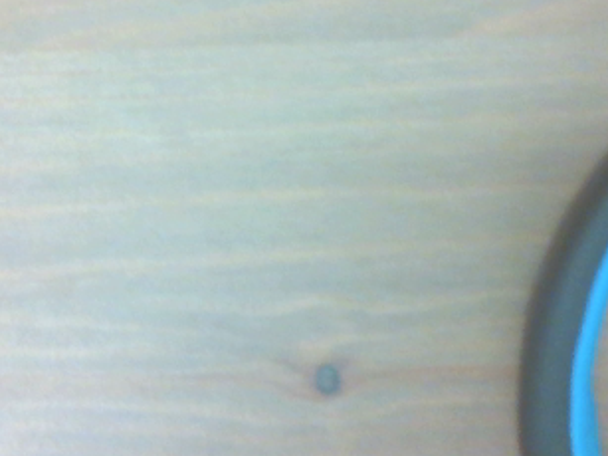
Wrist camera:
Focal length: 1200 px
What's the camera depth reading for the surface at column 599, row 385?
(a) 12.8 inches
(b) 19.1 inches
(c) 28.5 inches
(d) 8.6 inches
d
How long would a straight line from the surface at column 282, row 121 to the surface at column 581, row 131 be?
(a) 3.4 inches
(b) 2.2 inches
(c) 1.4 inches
b
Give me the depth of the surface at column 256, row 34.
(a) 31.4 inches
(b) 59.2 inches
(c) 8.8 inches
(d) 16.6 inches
c
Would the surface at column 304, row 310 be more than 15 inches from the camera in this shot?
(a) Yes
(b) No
b
